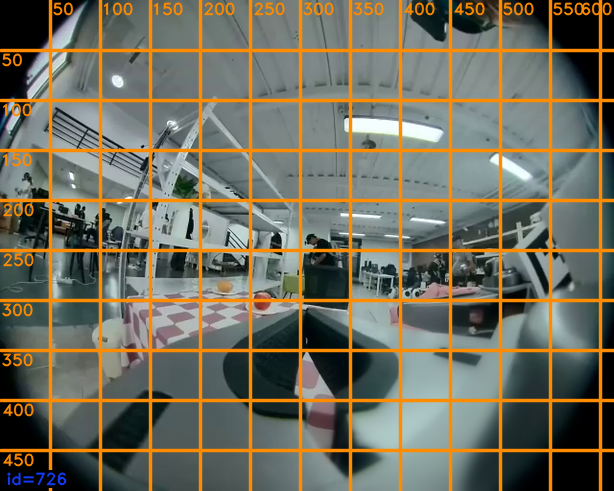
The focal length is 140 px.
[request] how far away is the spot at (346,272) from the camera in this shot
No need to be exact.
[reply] 1.3 m
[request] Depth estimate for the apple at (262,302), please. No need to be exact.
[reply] 0.6 m
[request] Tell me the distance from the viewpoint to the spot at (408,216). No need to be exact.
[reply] 4.4 m
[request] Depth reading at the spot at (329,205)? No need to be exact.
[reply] 4.7 m
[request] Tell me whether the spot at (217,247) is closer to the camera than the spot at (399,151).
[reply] yes
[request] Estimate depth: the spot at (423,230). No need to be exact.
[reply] 4.6 m
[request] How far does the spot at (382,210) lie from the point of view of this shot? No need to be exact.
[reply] 4.4 m
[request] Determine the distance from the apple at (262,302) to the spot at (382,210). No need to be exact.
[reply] 4.9 m
